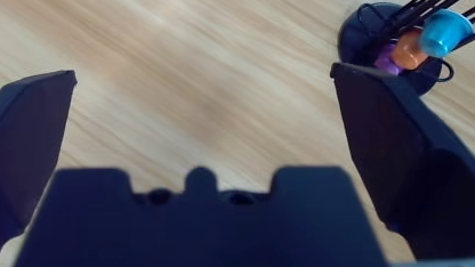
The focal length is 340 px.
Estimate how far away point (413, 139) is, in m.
0.079
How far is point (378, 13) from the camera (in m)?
0.365
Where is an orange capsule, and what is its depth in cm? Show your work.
Position in the image: (407, 54)
Edge pixels: (400, 36), (422, 61)
Size in the image = sqrt((422 - 400)^2 + (61 - 36)^2) = 33 px
True size ≈ 2.8 cm
Depth = focal length * true size / size in the image = 340 * 2.8 / 33 = 28.8 cm
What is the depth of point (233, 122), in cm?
33.4
